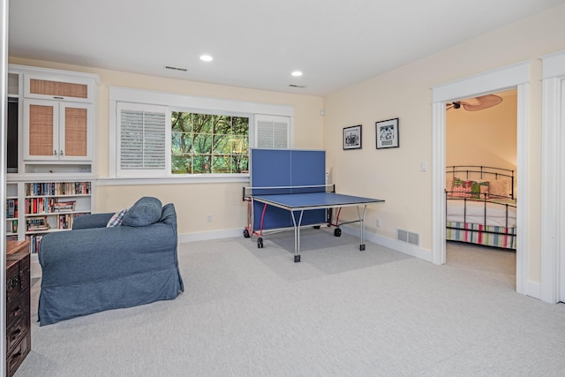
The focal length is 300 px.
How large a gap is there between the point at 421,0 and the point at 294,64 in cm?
181

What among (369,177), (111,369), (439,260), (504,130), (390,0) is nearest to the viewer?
(111,369)

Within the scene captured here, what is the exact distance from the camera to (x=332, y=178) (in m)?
5.57

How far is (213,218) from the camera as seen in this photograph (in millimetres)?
4898

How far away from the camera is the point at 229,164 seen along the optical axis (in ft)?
17.0

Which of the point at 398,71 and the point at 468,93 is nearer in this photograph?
the point at 468,93

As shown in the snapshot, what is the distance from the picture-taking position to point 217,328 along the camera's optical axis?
7.16 feet

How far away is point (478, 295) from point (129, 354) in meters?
2.87

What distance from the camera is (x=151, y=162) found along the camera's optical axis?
444 centimetres

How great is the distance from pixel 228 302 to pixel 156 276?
0.65 metres

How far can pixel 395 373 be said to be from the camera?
5.58ft

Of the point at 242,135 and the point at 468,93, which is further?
the point at 242,135

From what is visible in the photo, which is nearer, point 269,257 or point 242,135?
point 269,257

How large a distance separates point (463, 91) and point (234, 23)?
2.53 m

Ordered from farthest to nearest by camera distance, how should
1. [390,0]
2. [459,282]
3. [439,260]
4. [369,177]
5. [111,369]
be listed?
[369,177], [439,260], [459,282], [390,0], [111,369]

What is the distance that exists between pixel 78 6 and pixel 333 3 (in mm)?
2154

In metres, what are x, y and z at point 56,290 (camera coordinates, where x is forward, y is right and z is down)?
(2.26, -1.71, 0.77)

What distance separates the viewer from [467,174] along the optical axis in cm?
624

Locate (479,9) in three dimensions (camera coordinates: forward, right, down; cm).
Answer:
(258, 170, -154)

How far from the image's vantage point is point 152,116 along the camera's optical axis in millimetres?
4418

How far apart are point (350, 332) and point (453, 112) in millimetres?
6019

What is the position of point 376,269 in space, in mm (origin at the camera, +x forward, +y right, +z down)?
(3432, 1078, 931)

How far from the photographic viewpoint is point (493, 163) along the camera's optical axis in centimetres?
589
